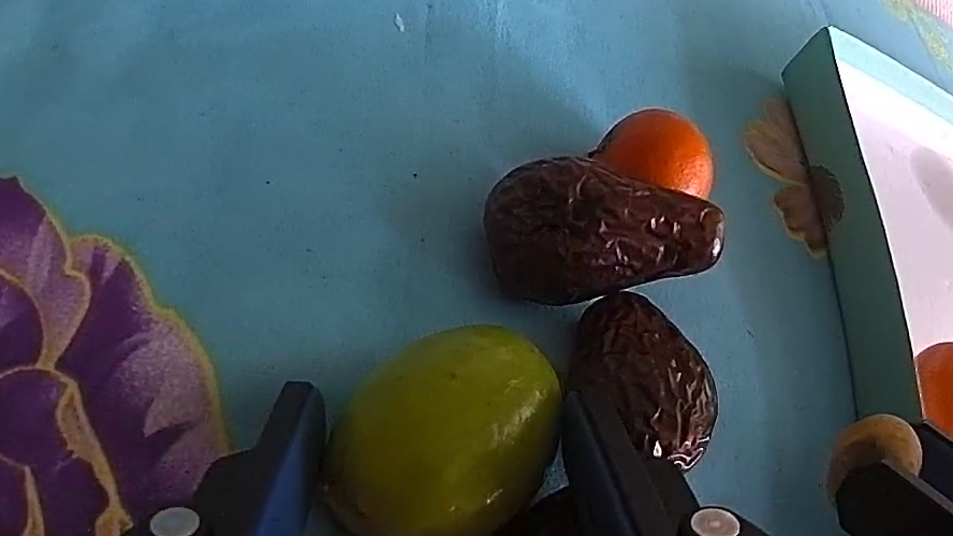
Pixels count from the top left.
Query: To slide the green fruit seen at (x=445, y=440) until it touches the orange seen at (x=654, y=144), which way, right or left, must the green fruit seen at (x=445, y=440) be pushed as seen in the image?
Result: right
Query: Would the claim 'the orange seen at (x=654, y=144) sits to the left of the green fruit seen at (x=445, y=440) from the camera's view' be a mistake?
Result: yes
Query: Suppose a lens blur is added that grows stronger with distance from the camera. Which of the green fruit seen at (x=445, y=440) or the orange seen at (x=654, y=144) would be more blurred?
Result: the orange
